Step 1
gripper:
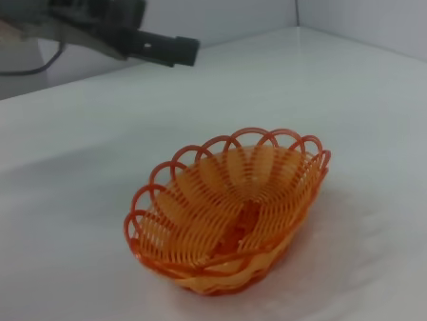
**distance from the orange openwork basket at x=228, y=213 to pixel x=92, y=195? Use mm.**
146mm

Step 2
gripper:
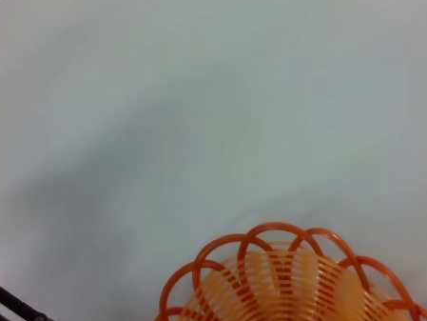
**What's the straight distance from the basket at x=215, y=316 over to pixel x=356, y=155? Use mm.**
126mm

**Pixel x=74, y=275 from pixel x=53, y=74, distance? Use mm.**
214mm

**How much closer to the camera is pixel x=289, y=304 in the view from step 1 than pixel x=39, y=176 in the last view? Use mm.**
116mm

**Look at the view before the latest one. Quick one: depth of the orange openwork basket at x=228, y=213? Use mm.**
398mm

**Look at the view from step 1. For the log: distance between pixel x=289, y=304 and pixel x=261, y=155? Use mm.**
119mm

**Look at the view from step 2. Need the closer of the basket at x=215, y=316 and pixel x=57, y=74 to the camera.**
the basket at x=215, y=316

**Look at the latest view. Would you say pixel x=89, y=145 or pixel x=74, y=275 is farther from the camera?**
pixel x=89, y=145

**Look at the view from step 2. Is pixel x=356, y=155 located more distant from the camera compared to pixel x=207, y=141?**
nope

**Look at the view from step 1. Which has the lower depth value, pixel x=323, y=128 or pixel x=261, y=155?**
pixel x=261, y=155

